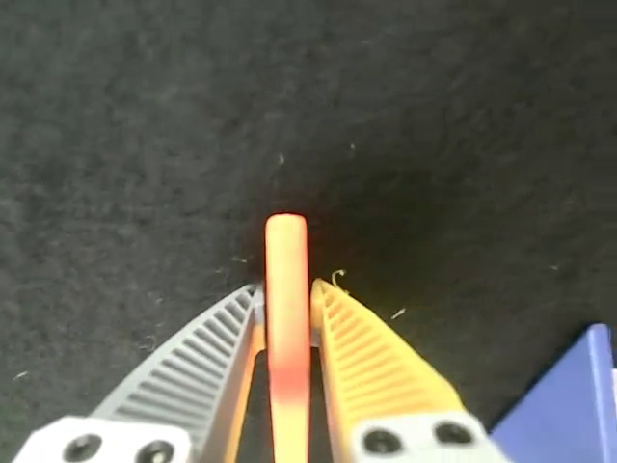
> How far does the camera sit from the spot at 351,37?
roughly 0.079 metres
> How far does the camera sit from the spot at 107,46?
roughly 0.081 metres
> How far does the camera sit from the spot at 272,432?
roughly 0.149 metres
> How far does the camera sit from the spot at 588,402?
roughly 0.126 metres
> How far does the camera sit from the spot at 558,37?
roughly 0.080 metres
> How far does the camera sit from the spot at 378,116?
roughly 0.087 metres
